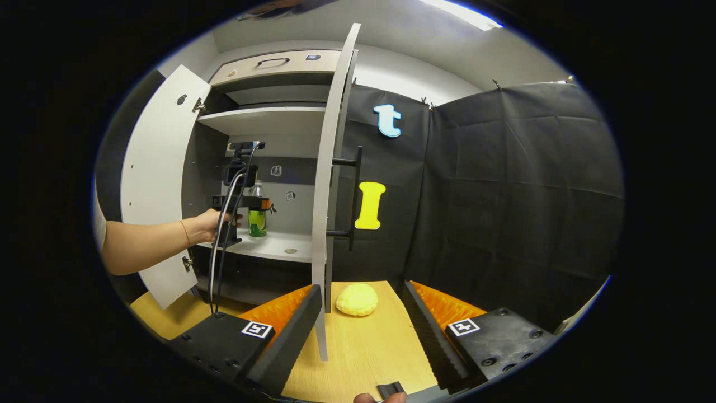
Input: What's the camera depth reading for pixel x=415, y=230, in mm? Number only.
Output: 1117
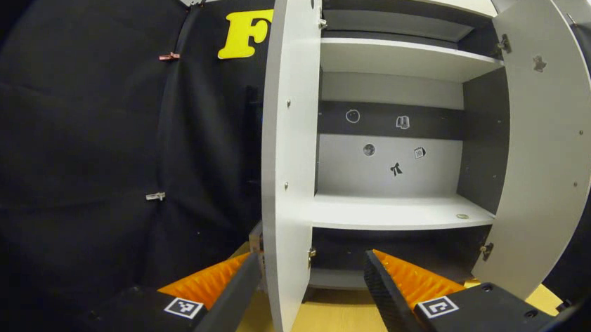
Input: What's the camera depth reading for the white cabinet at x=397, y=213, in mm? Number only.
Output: 513
